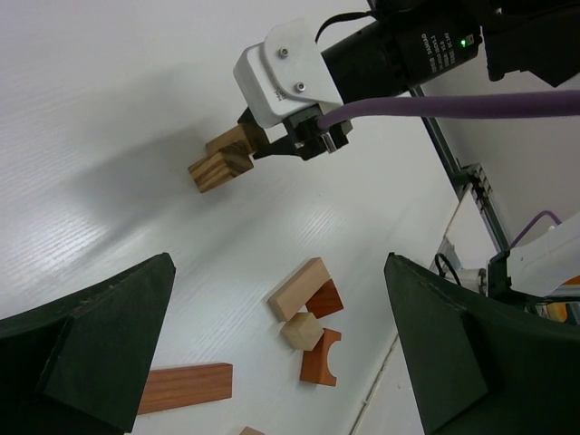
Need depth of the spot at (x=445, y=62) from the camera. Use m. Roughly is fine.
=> approximately 0.24 m
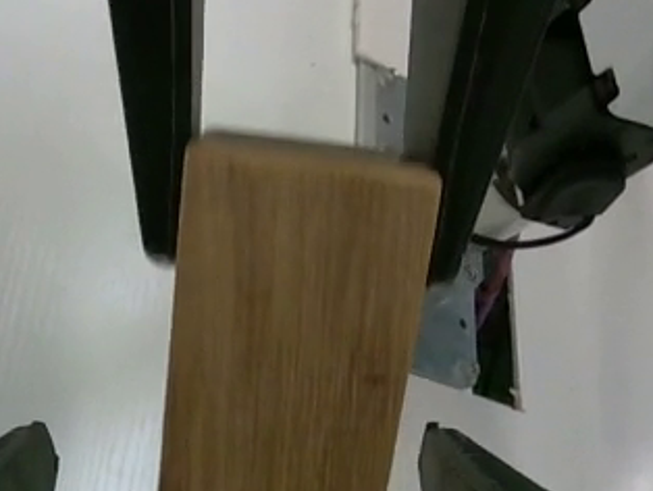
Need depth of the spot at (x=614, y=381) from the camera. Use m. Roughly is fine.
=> approximately 0.57 m
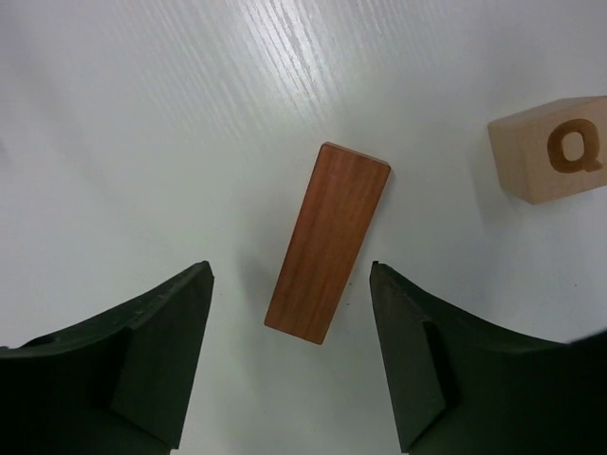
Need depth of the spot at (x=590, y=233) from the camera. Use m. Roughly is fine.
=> approximately 0.16 m
